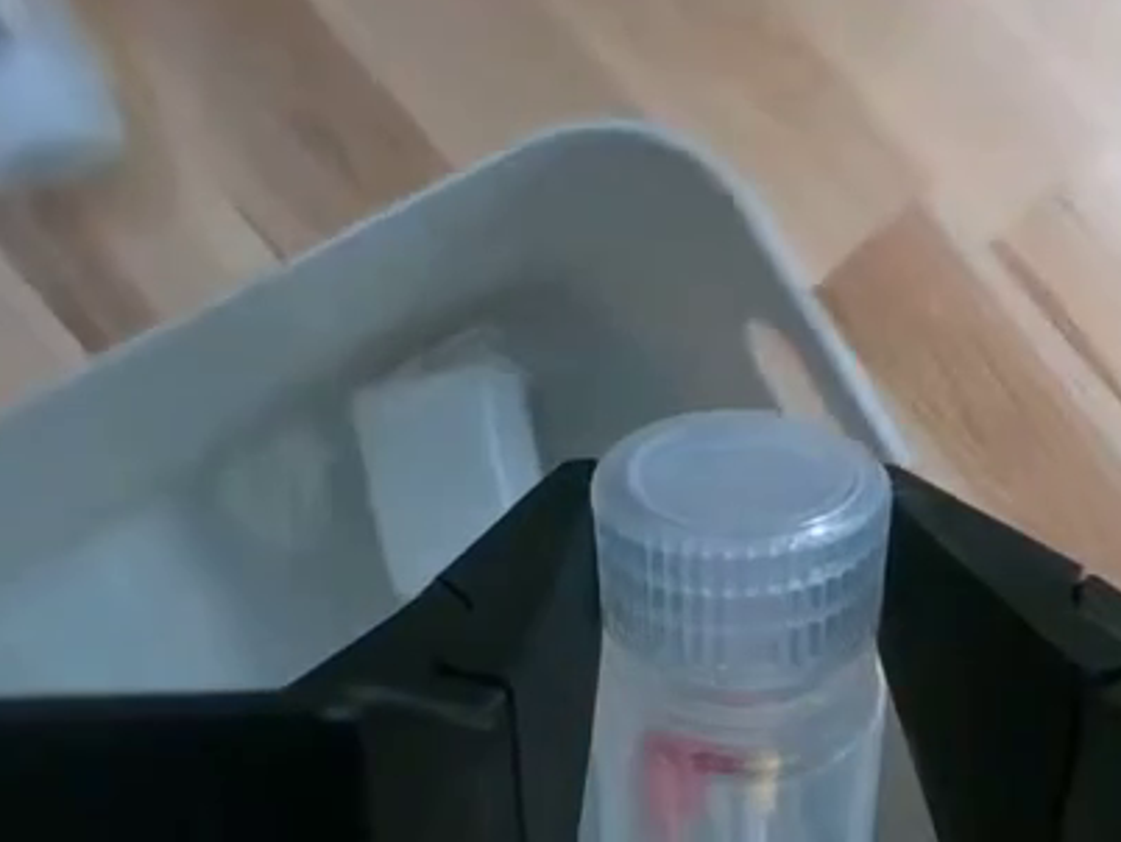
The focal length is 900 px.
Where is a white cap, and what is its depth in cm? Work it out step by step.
Position in the image: (740, 494)
Edges: (740, 414), (740, 687)
Size in pixels = 687 − 414 = 273 px
Actual size ≈ 3.0 cm
Distance = focal length × actual size ÷ size in pixels = 900 × 3.0 ÷ 273 = 9.9 cm
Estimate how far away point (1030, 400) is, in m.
0.222
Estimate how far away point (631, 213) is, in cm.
15.6
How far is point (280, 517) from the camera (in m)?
0.195
